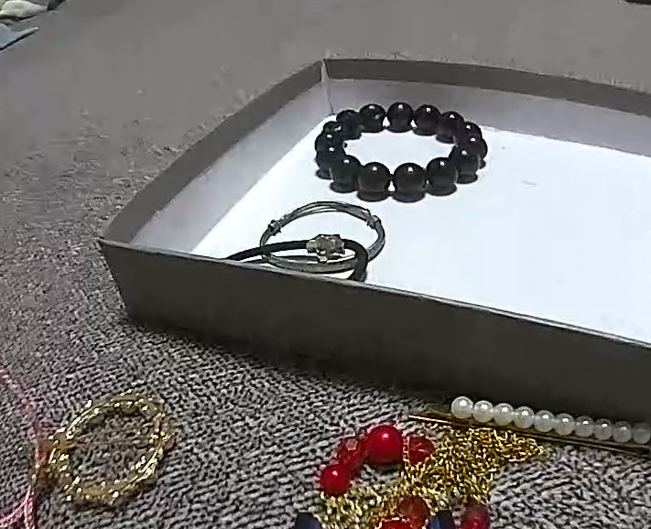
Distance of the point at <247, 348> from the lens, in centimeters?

17.7 centimetres

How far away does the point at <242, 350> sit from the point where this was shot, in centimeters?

17.8 centimetres

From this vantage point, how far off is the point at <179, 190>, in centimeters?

22.1 centimetres

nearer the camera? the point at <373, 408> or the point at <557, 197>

the point at <373, 408>

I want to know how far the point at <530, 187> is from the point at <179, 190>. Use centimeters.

15.1 centimetres

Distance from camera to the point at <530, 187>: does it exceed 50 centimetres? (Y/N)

N

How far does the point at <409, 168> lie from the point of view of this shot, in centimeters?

24.0 centimetres

